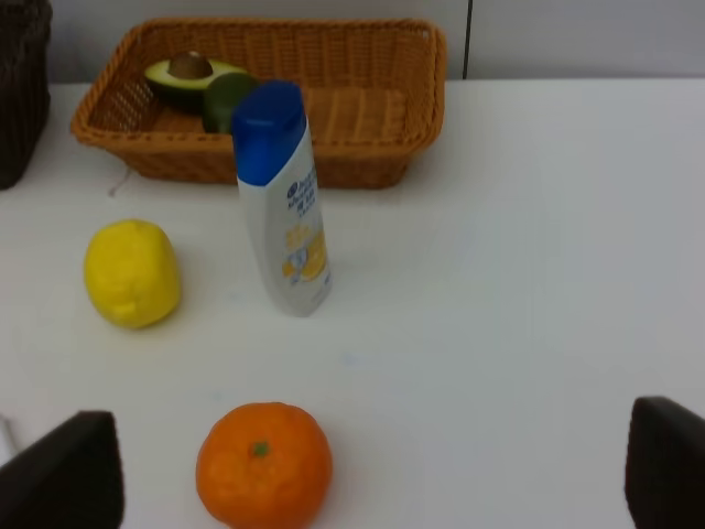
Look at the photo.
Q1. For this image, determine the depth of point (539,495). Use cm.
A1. 37.7 centimeters.

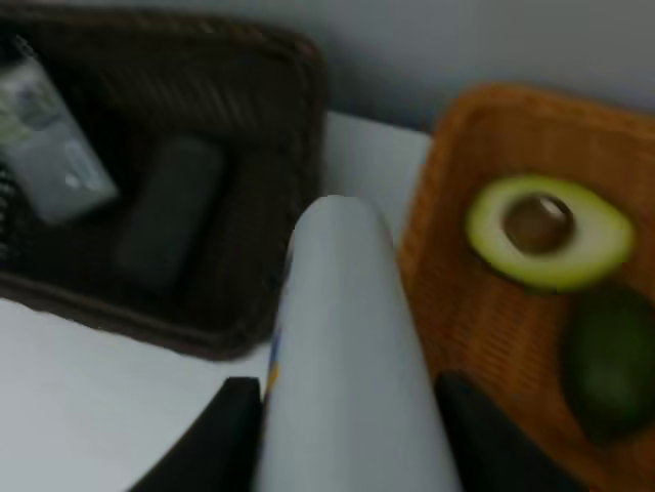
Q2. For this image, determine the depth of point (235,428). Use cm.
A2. 9.5 centimeters.

